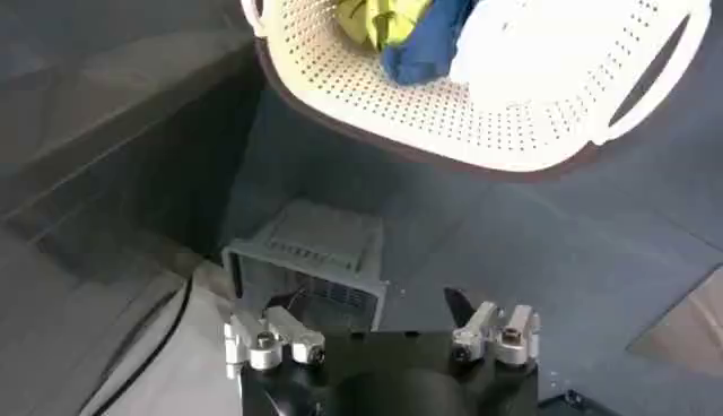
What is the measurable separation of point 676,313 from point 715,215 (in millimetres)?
233

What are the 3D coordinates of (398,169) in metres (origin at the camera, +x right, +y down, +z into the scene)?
(0.077, -0.077, 0.732)

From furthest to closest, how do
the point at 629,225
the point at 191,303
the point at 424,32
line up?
1. the point at 191,303
2. the point at 629,225
3. the point at 424,32

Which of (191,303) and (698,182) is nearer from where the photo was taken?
(698,182)

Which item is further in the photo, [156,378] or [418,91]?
[156,378]

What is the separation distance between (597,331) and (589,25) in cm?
66.3

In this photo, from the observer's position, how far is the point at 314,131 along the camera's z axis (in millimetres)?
736

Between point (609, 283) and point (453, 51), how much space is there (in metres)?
0.568

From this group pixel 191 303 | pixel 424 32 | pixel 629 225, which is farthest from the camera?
pixel 191 303

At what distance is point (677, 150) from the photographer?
574 millimetres

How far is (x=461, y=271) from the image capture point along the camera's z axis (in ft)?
2.706

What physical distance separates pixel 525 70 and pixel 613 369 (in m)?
0.760

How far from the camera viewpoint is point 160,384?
0.820 m

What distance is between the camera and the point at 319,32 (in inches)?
19.95

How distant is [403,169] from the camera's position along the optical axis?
0.728 m

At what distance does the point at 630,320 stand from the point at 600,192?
1.065 feet

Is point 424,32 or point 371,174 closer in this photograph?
point 424,32

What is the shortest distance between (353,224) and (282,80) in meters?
0.421

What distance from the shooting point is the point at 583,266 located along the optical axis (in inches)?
28.84

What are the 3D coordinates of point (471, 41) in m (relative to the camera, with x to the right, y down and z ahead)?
(0.148, -0.219, 0.487)

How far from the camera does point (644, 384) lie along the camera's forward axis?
853mm

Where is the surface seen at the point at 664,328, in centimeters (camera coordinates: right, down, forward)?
(62.5, 24.5, 75.6)

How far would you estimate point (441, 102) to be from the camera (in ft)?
1.631
